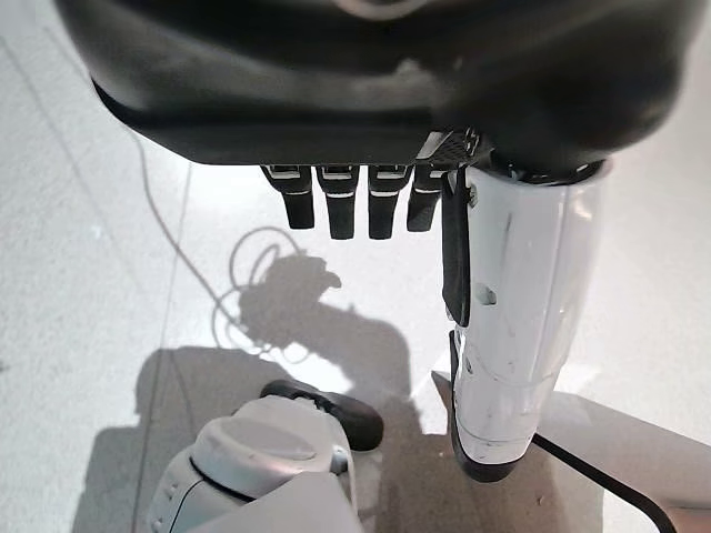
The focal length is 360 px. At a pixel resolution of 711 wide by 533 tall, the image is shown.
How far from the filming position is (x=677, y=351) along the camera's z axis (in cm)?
61.0

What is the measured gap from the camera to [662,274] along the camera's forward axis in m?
0.64

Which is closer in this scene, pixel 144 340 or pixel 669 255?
pixel 144 340

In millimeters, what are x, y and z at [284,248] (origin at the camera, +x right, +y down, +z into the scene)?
(-118, -17, 528)

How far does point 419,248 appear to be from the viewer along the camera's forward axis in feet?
1.88

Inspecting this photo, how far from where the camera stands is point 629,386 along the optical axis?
1.929ft

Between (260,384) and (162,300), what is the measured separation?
0.17 metres

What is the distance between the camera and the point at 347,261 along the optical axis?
1.783ft

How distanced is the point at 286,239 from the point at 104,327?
0.26 m

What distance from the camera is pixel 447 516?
19.40 inches

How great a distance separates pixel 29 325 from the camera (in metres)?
0.45

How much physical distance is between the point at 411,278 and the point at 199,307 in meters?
0.31

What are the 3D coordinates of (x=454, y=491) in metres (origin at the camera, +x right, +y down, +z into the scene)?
(0.125, 0.322, 0.502)

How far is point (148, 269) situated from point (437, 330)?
41.6cm

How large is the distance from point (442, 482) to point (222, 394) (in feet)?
1.06

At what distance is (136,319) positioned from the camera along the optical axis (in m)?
0.47

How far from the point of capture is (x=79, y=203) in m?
0.49

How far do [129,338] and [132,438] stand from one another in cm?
12.2

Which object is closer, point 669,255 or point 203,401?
point 203,401

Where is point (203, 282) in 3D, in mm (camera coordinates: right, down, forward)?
(-221, 31, 496)
